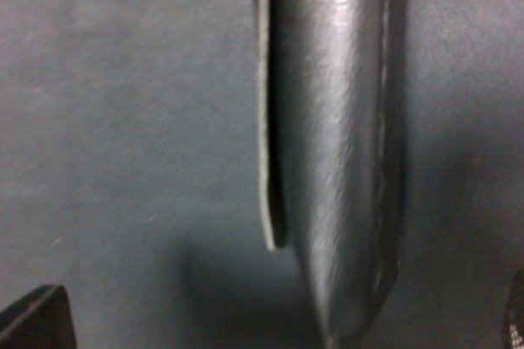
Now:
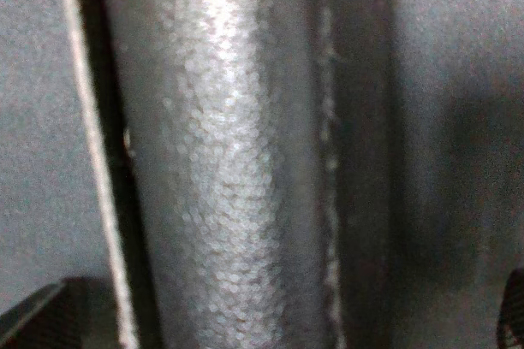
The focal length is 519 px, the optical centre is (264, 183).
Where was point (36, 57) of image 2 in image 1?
out of view
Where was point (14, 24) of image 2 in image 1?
out of view
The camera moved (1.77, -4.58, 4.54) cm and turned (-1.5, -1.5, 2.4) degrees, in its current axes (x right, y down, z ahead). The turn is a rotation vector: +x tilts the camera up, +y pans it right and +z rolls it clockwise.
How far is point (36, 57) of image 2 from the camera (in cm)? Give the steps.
Same point in image 1: out of view, so can't triangulate
Estimated depth ~ 11.6 cm
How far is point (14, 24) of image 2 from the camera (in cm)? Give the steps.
Same point in image 1: out of view, so can't triangulate
Estimated depth ~ 11.3 cm
